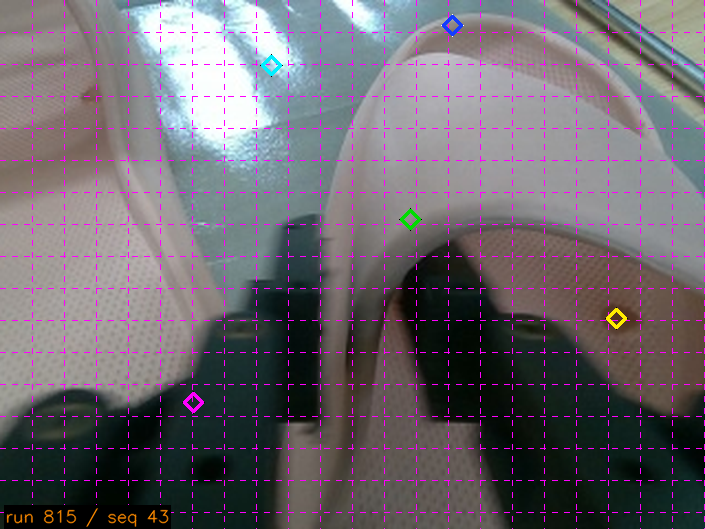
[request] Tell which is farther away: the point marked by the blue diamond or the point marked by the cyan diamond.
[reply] the point marked by the cyan diamond
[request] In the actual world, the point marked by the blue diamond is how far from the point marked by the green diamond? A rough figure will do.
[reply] approximately 10 centimetres
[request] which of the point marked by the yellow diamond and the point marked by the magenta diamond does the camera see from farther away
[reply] the point marked by the yellow diamond
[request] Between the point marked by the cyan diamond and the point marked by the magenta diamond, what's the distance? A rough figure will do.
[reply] approximately 21 centimetres
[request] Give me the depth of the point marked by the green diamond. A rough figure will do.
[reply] approximately 9 centimetres
